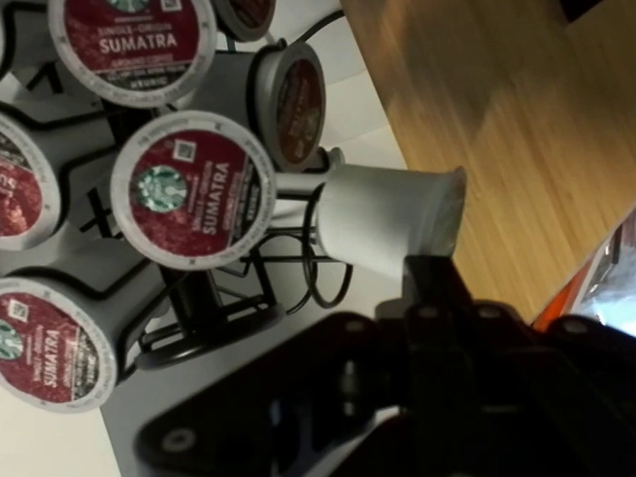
Check whether the distance from the camera to the spot at pixel <21, 368> is below 10 inches. Yes or no?
Yes.
Check if the spot at pixel <45, 8> is closer to camera than the spot at pixel <577, 34>. Yes or no?
Yes.
Please determine how far apart the light-brown wooden stand at <568, 161> and the spot at pixel <45, 8> are.
8.5 inches
camera to the spot at pixel <159, 395> longer than camera to the spot at pixel <505, 98>? Yes or no?
Yes.
If I'm looking through this camera, how far away is the light-brown wooden stand at <568, 161>?
Roughly 9.1 inches.
From the camera's point of view, is the spot at pixel <491, 273> or the spot at pixel <117, 16> farther away?
The spot at pixel <491, 273> is deeper.
